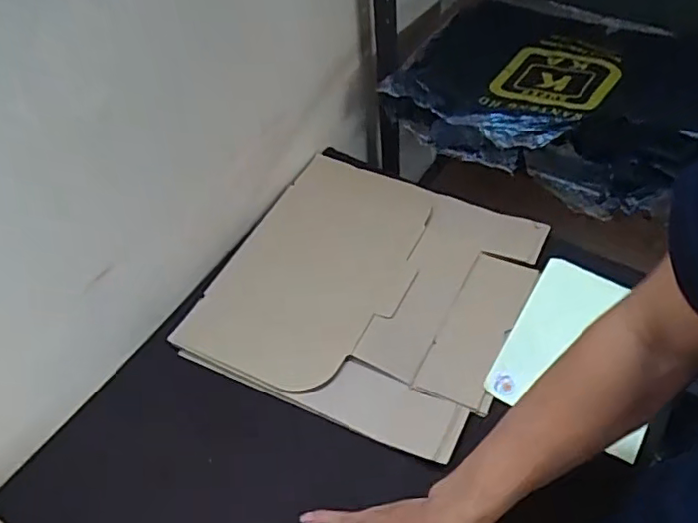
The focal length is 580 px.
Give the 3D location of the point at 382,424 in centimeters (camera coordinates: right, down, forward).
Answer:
(3.6, 17.2, 59.5)

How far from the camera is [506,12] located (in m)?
0.922

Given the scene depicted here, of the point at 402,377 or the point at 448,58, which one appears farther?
the point at 448,58

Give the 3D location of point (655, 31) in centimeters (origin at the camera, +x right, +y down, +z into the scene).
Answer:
(43.9, -32.6, 84.3)

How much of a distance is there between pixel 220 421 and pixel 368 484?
17.6 cm

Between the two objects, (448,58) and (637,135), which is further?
(448,58)

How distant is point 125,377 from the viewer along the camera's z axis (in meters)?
0.661

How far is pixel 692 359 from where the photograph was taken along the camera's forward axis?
0.368 m

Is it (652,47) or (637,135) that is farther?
(652,47)

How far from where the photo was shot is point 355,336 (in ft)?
2.123

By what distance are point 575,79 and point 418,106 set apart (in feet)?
0.722

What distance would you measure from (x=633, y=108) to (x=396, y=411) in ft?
1.650

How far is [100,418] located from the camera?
62.3cm

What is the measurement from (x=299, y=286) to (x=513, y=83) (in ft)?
1.356

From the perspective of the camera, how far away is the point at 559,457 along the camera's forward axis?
1.369ft

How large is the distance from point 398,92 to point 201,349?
40.9cm

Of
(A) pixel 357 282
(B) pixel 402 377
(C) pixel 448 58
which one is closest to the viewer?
(B) pixel 402 377

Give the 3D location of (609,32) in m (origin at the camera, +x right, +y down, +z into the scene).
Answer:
(0.382, -0.332, 0.864)

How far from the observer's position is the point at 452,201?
786 millimetres

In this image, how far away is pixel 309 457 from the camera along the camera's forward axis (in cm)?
58.2

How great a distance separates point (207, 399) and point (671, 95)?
70.0cm

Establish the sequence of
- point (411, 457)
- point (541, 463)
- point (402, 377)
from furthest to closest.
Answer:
point (402, 377), point (411, 457), point (541, 463)

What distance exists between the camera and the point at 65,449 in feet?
1.985
